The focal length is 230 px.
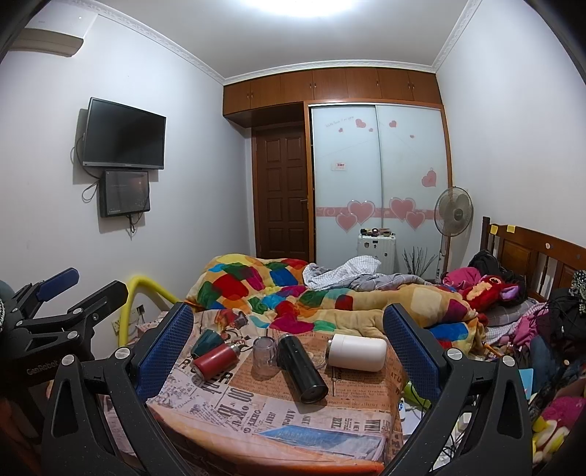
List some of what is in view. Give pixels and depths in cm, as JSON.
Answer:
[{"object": "dark green cup", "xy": [206, 341], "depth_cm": 53.5}, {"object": "black flask", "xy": [303, 367], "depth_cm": 43.5}, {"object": "red bottle", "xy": [214, 360], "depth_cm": 48.0}, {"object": "white tumbler", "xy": [357, 352], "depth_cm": 45.0}]

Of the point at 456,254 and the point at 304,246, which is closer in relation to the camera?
the point at 456,254

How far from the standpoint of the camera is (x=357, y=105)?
2.02 metres

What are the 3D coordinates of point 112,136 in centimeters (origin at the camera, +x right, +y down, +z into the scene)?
(-108.8, -66.2, 99.6)

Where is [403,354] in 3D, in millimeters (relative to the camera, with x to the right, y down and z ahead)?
(58, 56, 92)

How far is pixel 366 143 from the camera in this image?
208.1 centimetres

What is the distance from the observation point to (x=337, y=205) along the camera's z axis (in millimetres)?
2300

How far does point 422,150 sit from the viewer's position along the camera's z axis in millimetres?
1902

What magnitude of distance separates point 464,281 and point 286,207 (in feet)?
7.90

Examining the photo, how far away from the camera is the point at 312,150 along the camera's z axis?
7.403ft

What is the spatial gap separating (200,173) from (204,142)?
353 millimetres

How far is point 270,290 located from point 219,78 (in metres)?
2.55

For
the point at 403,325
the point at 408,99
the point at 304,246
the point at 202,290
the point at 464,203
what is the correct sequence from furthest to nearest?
the point at 304,246 > the point at 408,99 > the point at 464,203 > the point at 202,290 > the point at 403,325

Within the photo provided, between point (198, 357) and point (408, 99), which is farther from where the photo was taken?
point (408, 99)

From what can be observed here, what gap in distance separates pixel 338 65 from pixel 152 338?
2.80 metres

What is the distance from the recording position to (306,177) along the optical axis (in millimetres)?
2918

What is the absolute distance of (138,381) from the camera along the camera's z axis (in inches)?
2.46

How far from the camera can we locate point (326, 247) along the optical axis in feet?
7.90
